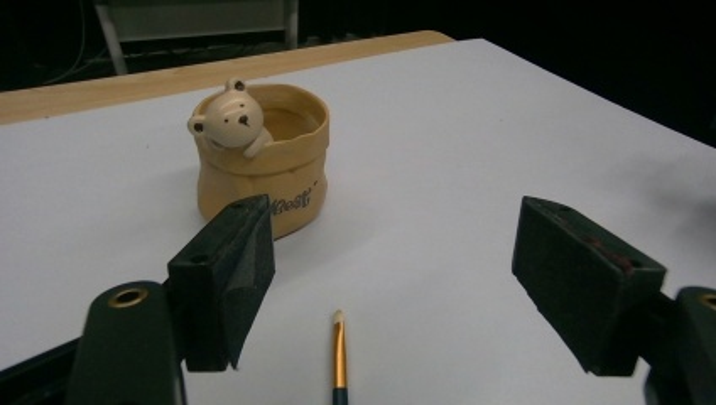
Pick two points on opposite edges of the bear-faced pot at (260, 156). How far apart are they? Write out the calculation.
Physical size ≈ 7.1 cm
Edge pixels: (200, 156), (324, 162)
Size in pixels = sqrt((324 - 200)^2 + (162 - 156)^2) = 124 px
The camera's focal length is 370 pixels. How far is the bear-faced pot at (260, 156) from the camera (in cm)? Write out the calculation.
Depth = focal length * physical size / size in pixels = 370 * 7.1 / 124 = 21.2 cm
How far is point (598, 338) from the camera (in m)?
0.070
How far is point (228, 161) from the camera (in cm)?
19.1
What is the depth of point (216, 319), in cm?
6.9
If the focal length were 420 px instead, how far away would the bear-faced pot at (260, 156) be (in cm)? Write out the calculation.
Depth = focal length * physical size / size in pixels = 420 * 7.1 / 124 = 24.0 cm
